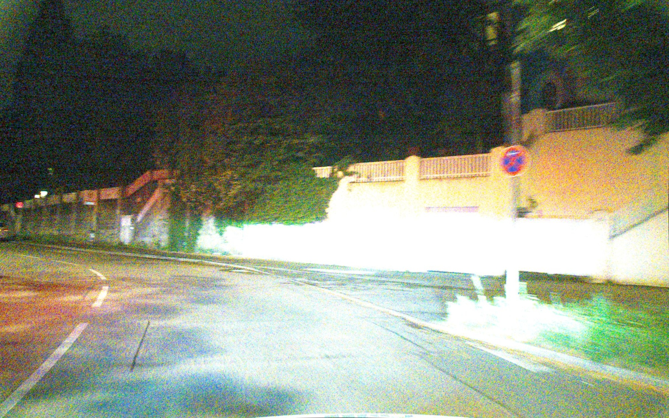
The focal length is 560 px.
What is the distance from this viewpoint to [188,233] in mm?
28519

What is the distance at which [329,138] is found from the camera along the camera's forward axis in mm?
24218

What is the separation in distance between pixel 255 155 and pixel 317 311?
15109 mm

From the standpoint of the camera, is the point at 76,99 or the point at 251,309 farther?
the point at 76,99

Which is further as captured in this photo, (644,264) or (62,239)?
(62,239)

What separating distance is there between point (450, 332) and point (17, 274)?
12172 mm

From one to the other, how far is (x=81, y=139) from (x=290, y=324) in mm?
36765

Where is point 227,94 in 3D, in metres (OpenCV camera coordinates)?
(-4.92, -4.61, 24.49)

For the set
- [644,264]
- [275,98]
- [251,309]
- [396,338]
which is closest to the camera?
[396,338]

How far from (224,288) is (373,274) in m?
6.80

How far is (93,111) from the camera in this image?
38.2 meters

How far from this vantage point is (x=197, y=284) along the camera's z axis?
13.8 m

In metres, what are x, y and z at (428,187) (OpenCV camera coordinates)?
(2.98, -0.59, 18.93)

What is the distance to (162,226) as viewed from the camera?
30743mm

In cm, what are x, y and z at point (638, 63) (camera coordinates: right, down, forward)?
(342, -155, 644)

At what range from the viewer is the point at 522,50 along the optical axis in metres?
7.14

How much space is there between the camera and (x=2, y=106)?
7194 centimetres

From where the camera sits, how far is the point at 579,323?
20.8ft

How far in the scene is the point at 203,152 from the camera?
2608 cm

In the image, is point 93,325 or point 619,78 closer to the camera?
point 619,78

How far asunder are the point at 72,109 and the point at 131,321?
35.2 meters

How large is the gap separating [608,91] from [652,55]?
665 millimetres

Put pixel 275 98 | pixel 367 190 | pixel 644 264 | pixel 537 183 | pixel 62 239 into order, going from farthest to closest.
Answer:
pixel 62 239
pixel 275 98
pixel 367 190
pixel 537 183
pixel 644 264
